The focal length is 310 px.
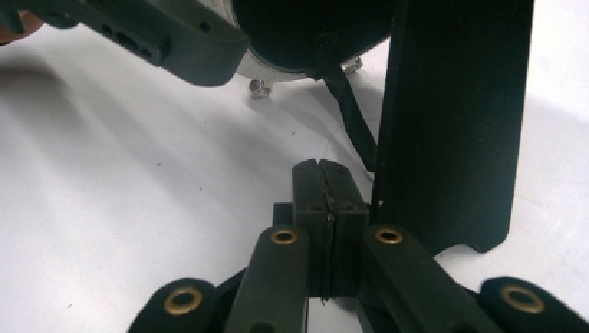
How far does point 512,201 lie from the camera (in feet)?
0.34

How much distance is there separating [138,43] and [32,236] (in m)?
0.09

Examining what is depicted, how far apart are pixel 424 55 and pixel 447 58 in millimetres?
12

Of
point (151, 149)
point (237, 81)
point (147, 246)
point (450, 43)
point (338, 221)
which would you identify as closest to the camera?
point (338, 221)

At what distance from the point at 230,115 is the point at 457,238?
4.50 inches

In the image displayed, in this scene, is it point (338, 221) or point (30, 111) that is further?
point (30, 111)

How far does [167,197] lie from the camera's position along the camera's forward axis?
129 millimetres

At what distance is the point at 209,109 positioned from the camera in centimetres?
16.0

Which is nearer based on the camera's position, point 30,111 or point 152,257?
point 152,257

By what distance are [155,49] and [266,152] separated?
0.07 m

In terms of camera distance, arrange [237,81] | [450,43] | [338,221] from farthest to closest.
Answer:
1. [237,81]
2. [450,43]
3. [338,221]

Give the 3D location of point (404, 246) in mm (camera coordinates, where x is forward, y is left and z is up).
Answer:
(65, -23, -17)

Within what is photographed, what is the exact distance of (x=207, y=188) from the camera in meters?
0.13

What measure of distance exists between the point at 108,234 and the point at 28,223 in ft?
0.10

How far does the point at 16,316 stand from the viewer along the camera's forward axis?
9.9 cm

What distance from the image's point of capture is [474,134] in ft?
0.35

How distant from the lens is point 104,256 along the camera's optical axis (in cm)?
11.3

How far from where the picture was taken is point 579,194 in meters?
0.14

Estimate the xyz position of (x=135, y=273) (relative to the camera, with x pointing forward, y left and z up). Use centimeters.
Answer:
(11.0, 5.7, -3.8)

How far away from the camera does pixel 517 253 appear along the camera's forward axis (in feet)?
0.41

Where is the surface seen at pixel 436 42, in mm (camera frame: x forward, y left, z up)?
(94, -42, 37)
